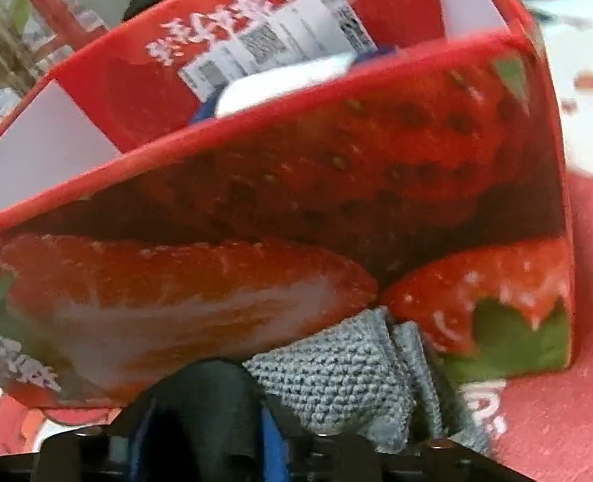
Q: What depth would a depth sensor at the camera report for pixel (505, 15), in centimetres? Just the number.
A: 11.2
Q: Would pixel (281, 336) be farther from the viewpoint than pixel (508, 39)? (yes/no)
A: Yes.
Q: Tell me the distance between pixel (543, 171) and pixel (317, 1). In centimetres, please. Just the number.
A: 23.6
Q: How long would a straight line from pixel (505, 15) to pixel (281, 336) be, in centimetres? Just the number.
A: 12.4
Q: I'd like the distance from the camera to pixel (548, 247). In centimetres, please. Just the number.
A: 13.2
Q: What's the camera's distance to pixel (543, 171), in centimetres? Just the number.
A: 11.6
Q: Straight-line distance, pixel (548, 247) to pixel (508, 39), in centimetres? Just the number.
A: 6.1
